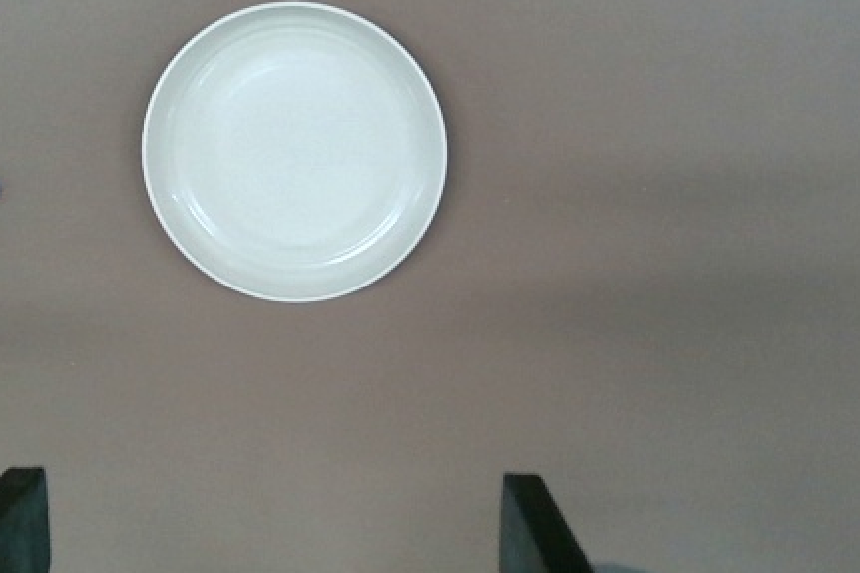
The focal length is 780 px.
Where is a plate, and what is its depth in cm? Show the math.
Pixel: (294, 140)
Endpoints: (142, 151), (445, 151)
Apparent size = 445 - 142 = 303 px
Real size: about 19.7 cm
Depth = focal length * real size / apparent size = 780 * 19.7 / 303 = 50.7 cm
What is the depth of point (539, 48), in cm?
50.3
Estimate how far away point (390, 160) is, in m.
0.519
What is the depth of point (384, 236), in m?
0.525
